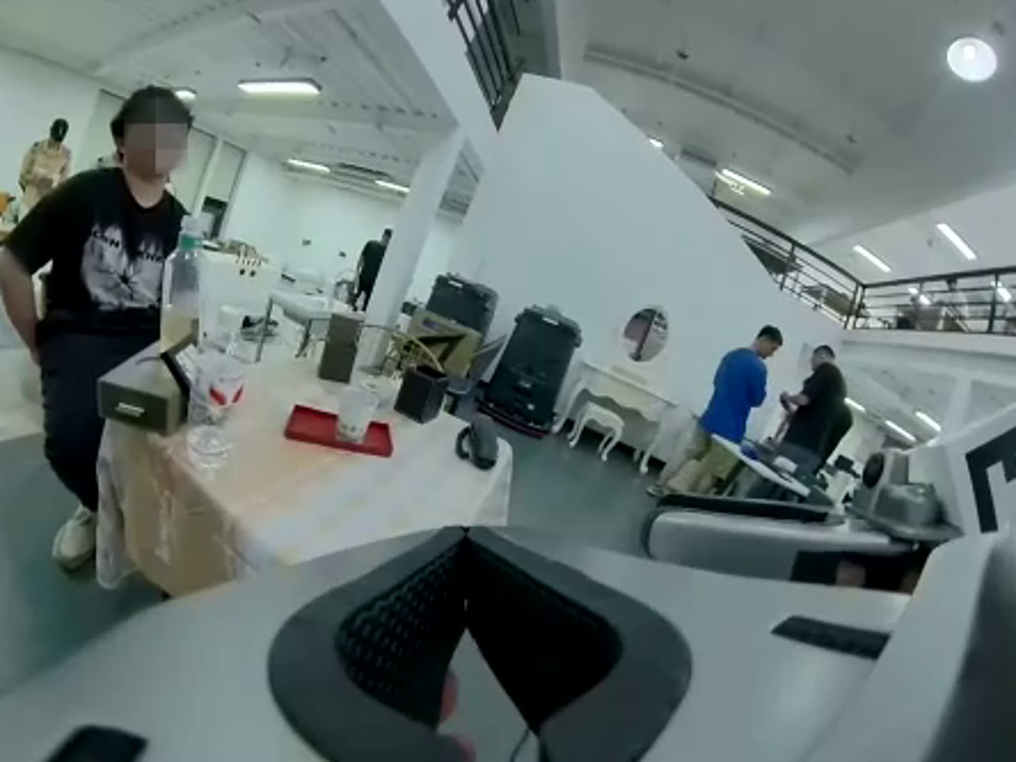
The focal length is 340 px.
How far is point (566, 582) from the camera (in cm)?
7.0
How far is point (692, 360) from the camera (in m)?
3.123
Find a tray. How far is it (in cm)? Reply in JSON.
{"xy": [312, 426], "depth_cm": 60.6}
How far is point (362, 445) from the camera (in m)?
0.597
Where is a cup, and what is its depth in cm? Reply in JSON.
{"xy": [358, 401], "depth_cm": 61.9}
